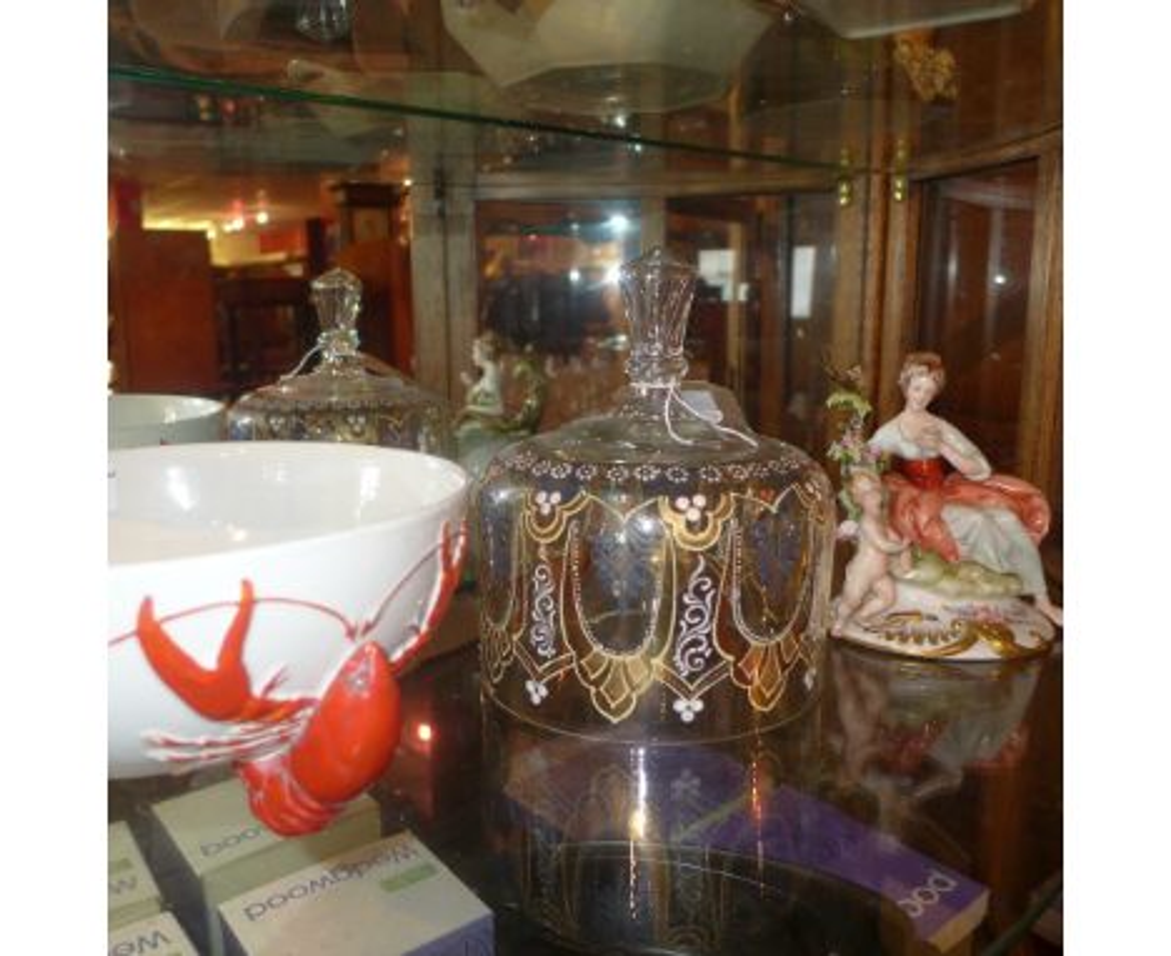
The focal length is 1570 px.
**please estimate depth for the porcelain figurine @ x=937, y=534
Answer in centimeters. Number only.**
82.2

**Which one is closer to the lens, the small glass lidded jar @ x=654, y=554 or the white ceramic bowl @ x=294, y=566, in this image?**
white ceramic bowl

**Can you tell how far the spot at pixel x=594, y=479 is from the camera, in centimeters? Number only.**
72.7

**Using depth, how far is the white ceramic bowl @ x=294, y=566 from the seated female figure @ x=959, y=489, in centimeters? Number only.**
44.4

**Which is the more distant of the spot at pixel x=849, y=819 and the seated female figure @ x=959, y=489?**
seated female figure @ x=959, y=489

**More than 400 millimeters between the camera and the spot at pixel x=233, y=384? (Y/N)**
Y

